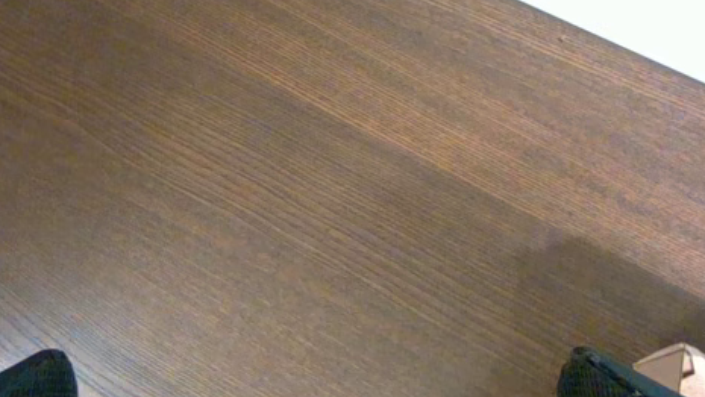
> How much distance separates the camera from the surface at x=661, y=79? Report lengths in centimeters.
39.1 centimeters
> Camera distance of the surface at x=25, y=120? Report lengths in centimeters.
38.2 centimeters
> What's the z-distance of the surface at x=443, y=147 from the camera? Report lengths in centimeters.
38.2 centimeters
